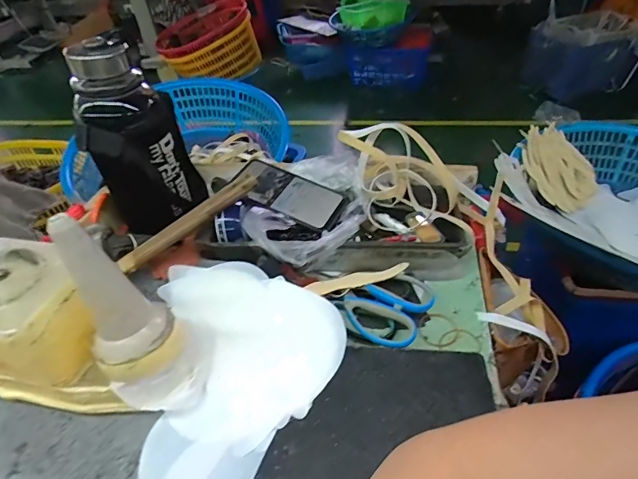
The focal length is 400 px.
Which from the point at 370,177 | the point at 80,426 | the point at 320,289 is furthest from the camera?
the point at 370,177

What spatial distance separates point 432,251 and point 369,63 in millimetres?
2151

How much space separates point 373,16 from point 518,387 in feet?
7.502

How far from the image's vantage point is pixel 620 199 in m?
0.913

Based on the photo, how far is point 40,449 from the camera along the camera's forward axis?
0.383 metres

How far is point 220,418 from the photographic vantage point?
0.384m

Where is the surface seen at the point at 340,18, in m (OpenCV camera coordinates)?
(0.135, -1.315, 2.387)

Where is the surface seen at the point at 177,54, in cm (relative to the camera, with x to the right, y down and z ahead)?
(-83.8, -110.2, 246.6)

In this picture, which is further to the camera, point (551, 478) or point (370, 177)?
point (370, 177)

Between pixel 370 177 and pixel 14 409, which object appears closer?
pixel 14 409

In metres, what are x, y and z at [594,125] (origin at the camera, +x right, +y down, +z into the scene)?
(0.683, -0.281, 0.940)

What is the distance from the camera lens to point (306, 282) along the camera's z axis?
516mm

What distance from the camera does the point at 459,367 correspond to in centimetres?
39.6

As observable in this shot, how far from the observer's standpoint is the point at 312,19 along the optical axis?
2616 mm

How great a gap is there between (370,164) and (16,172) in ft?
5.782

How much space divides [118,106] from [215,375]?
33.6 cm

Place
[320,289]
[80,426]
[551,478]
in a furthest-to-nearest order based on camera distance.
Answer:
1. [320,289]
2. [80,426]
3. [551,478]

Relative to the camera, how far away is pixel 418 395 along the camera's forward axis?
38.2 centimetres

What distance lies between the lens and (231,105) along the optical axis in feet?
3.733

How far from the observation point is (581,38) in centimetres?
186.8

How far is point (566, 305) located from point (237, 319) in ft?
3.401

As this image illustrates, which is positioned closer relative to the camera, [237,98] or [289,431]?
[289,431]

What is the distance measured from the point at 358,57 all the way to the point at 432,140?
2.121 ft
